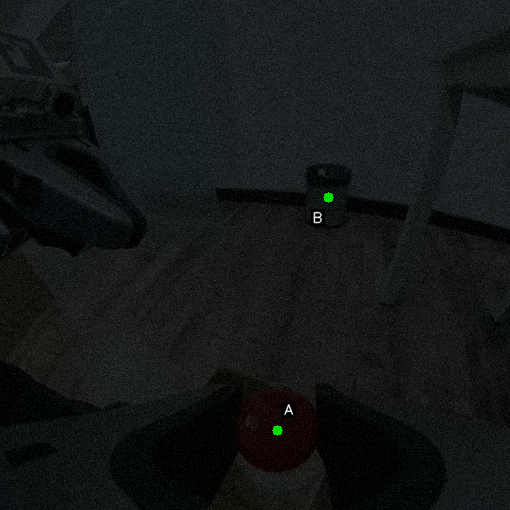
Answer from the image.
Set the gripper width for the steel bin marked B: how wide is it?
roughly 217 mm
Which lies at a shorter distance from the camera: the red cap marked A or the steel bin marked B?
the red cap
